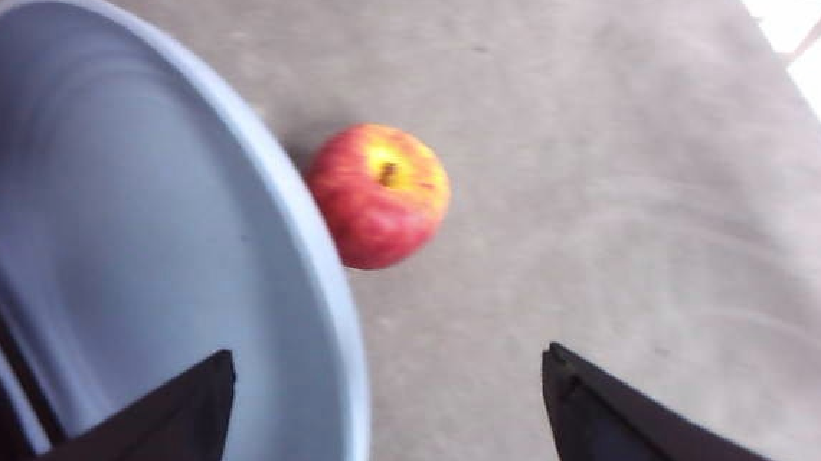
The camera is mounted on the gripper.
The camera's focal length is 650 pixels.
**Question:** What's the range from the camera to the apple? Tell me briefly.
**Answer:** About 32.8 centimeters from the camera.

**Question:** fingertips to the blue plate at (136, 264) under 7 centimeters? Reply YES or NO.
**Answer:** NO

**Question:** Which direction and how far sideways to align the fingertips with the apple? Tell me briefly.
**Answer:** I'd say 0.5 centimeters to the left.

